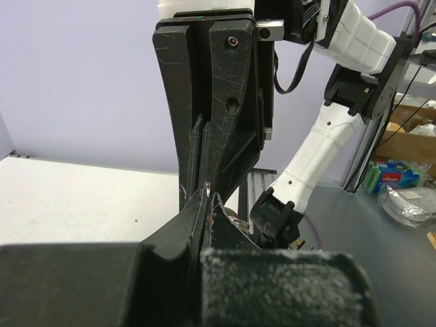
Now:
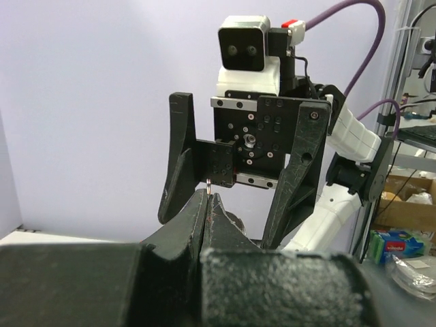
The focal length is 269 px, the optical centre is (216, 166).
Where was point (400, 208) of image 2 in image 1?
[403, 140]
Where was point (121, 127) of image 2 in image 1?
[106, 44]
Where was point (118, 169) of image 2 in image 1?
[107, 93]
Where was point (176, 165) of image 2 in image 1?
moved
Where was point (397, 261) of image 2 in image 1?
[390, 192]
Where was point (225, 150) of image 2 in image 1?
moved
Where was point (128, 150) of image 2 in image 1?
[116, 72]
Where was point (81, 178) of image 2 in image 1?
[68, 102]
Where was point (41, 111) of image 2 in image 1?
[10, 21]
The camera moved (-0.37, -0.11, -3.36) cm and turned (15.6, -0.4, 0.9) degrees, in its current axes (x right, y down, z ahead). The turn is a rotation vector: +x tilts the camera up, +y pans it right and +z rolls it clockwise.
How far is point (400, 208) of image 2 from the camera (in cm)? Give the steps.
Match in image 1: (403, 140)
Lens distortion: small
Without the rotation = (403, 140) rotated by (-15.6, 0.4, -0.9) degrees = (408, 211)
Shift in x = 408 - 400 = 8 px, too small to triangulate
Depth by eye ≈ 77.7 cm
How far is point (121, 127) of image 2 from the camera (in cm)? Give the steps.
Match in image 1: (106, 44)
Lens distortion: small
Without the rotation = (106, 44) rotated by (-15.6, 0.4, -0.9) degrees = (115, 126)
Shift in x = 115 - 121 = -6 px, too small to triangulate
Depth by eye ≈ 74.4 cm
